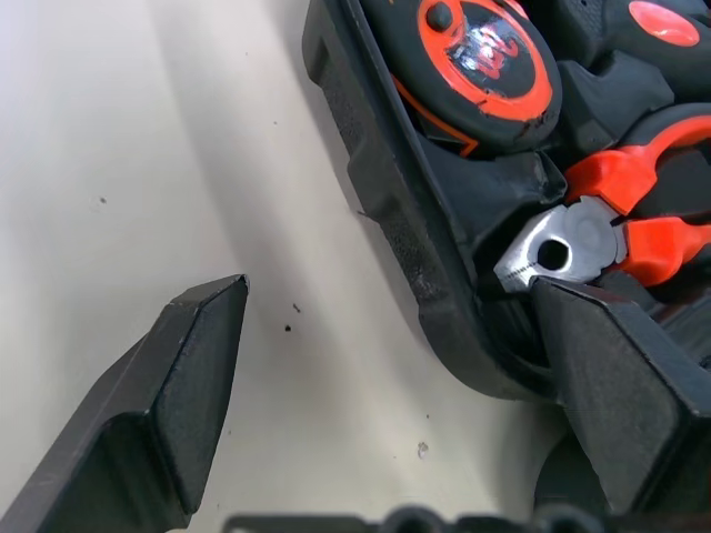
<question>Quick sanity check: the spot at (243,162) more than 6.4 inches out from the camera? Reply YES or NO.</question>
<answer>NO</answer>
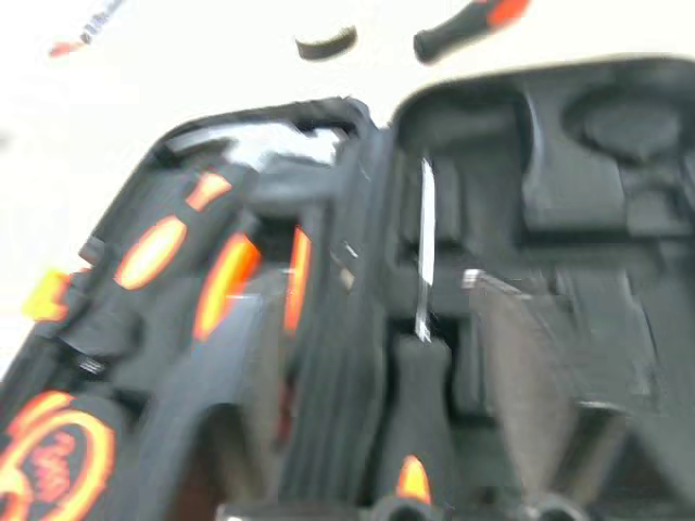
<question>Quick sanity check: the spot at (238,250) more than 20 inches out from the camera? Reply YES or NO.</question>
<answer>NO</answer>
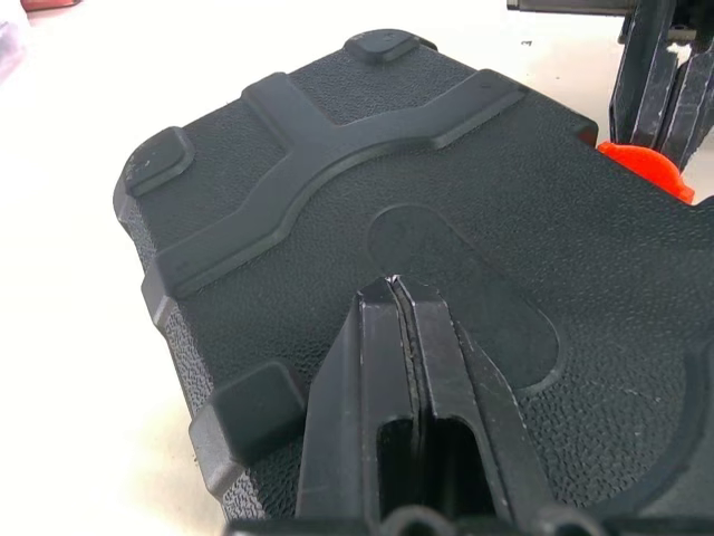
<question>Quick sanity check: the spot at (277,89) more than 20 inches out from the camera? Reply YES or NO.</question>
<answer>NO</answer>
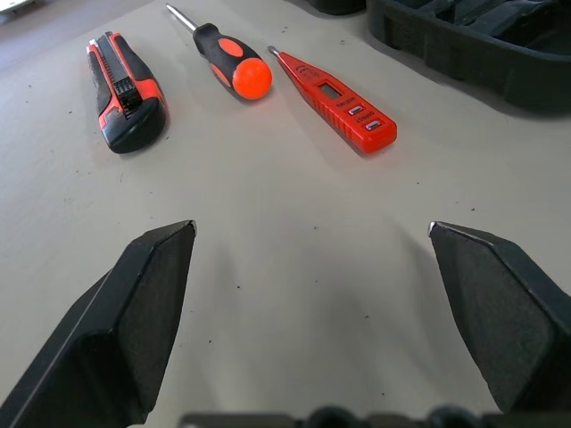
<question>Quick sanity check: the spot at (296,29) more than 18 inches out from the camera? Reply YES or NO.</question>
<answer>NO</answer>
